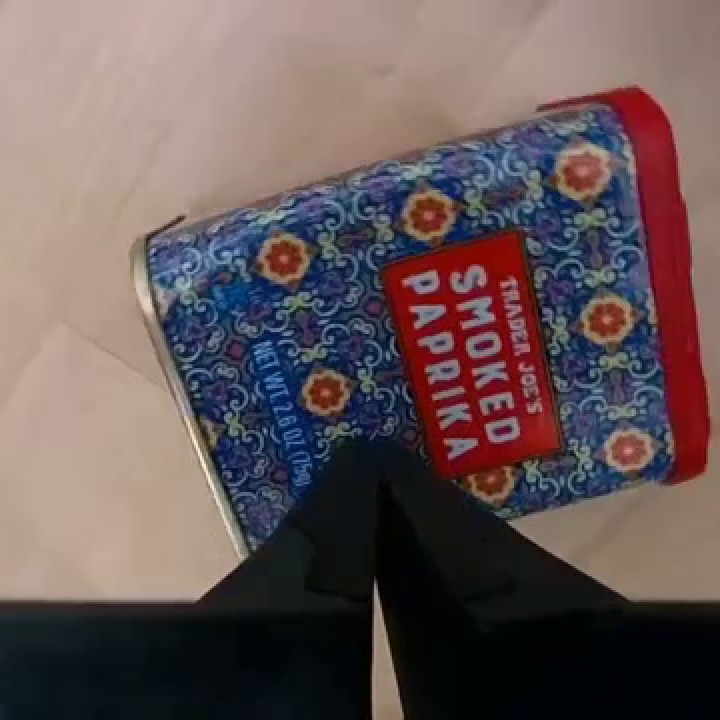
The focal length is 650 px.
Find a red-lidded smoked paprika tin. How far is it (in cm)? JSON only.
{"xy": [437, 303], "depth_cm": 9.7}
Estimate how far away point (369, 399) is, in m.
0.102
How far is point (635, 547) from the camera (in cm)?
15.8
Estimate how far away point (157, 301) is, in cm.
9.8
